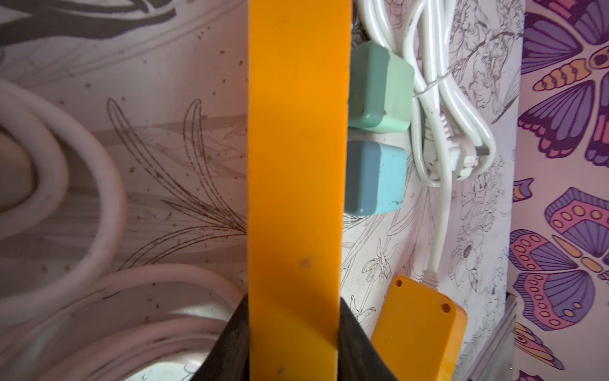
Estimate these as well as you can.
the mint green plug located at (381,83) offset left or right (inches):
right 2
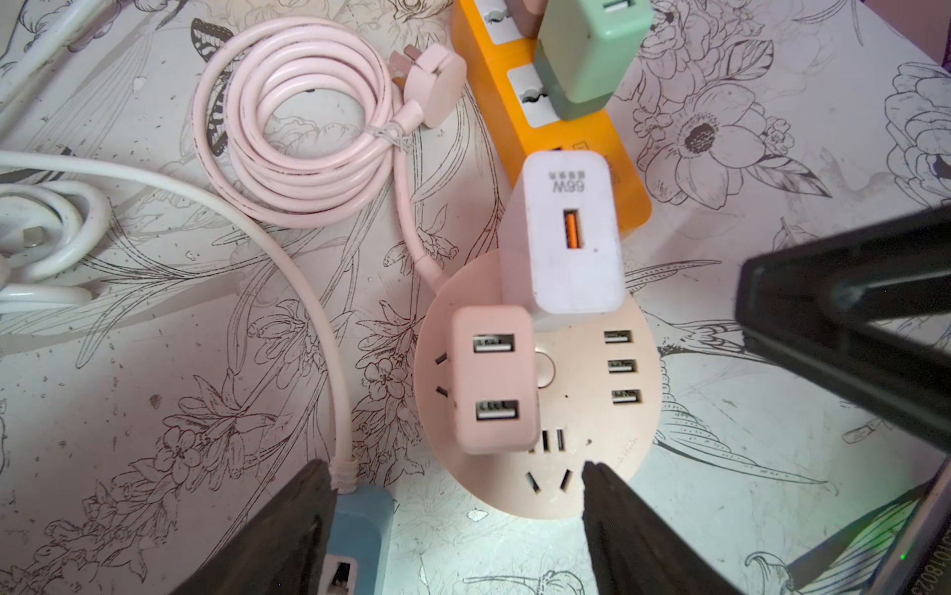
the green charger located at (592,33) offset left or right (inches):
right 2
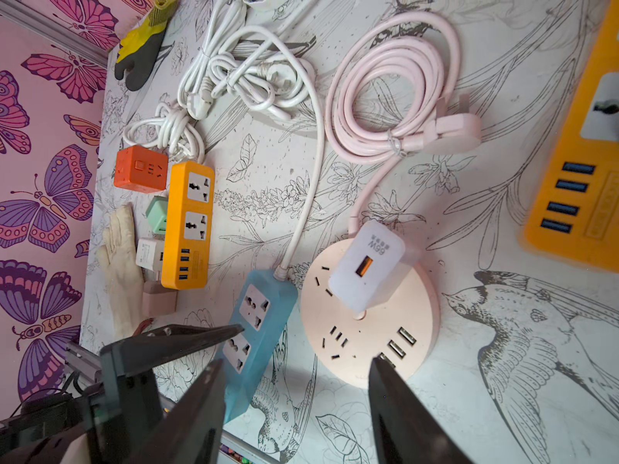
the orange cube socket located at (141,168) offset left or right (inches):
left 10
